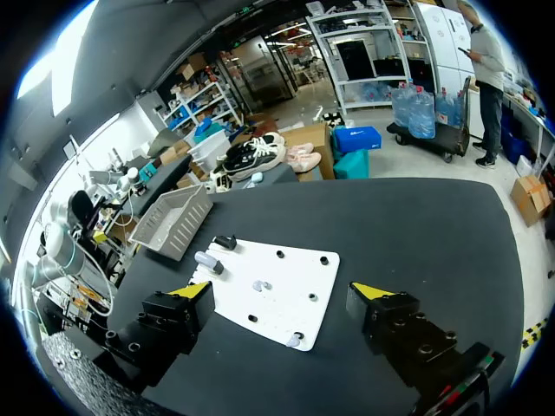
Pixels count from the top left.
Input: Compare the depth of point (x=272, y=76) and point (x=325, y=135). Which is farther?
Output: Point (x=272, y=76).
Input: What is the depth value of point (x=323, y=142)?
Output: 1.04 m.
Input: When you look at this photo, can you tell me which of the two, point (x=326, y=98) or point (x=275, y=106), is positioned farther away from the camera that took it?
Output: Point (x=275, y=106).
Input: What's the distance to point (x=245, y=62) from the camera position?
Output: 3.59 m.
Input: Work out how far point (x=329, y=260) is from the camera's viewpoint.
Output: 0.28 m.
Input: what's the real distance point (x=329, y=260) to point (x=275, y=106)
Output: 5.27 m.
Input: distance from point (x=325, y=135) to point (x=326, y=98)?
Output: 3.20 m.
